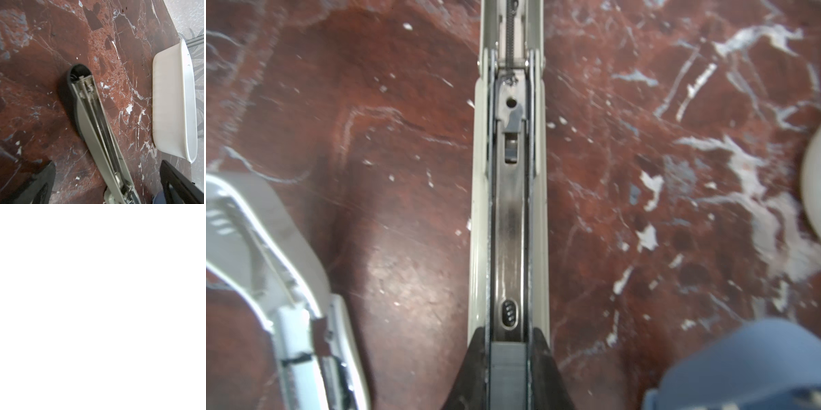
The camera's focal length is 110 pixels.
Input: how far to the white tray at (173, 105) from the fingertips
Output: I estimate 18.5 centimetres.
